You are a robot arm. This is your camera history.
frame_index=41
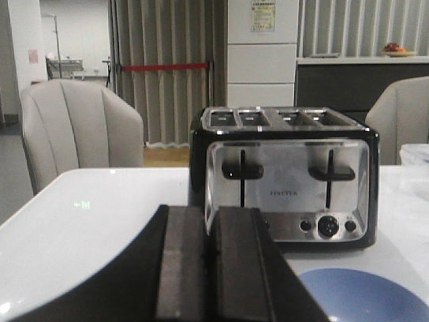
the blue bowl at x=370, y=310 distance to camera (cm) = 40
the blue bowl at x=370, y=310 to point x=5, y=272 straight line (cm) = 44
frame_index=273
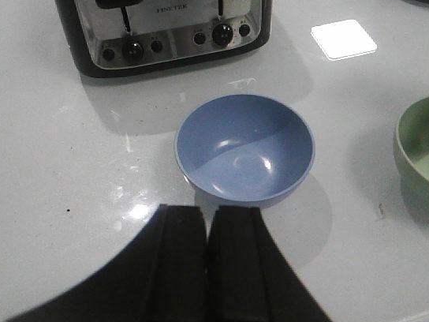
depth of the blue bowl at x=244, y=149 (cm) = 43
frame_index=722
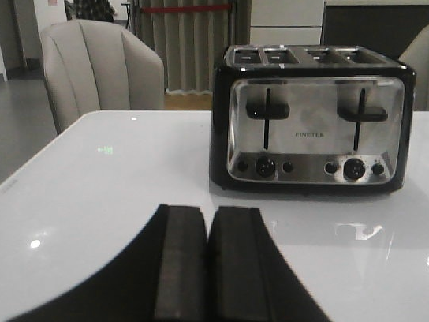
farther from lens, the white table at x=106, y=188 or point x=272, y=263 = white table at x=106, y=188
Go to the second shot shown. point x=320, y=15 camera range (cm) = 59
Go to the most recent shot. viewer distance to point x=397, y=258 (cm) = 42
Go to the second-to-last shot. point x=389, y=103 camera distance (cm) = 47
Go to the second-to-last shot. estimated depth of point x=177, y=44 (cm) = 48
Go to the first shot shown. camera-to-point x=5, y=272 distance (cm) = 51
